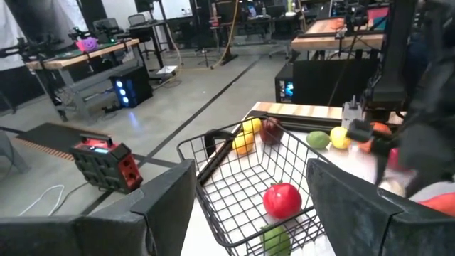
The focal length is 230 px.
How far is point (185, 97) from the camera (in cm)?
352.9
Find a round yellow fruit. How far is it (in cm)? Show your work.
Position in the image: (340, 141)
Opposite edges: (336, 127), (343, 148)
Size in the image = √((343 − 336)² + (148 − 127)²) = 22 px
Real size ≈ 5.6 cm
Distance from the camera = focal length × real size ÷ size in the image = 230 × 5.6 ÷ 22 = 58.5 cm
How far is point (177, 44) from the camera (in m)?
5.75
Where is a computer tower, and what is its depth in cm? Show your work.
Position in the image: (133, 89)
Opposite edges: (126, 70), (140, 103)
Size in the image = √((140 − 126)² + (103 − 70)²) = 36 px
Real size ≈ 51.0 cm
Distance from the camera = focal length × real size ÷ size in the image = 230 × 51.0 ÷ 36 = 325.8 cm
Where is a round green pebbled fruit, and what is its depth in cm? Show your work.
Position in the image: (318, 138)
Opposite edges: (309, 133), (326, 145)
Size in the image = √((326 − 309)² + (145 − 133)²) = 21 px
Real size ≈ 5.2 cm
Distance from the camera = focal length × real size ÷ size in the image = 230 × 5.2 ÷ 21 = 57.0 cm
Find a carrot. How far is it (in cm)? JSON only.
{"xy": [441, 203], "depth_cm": 38.9}
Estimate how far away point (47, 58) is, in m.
2.90
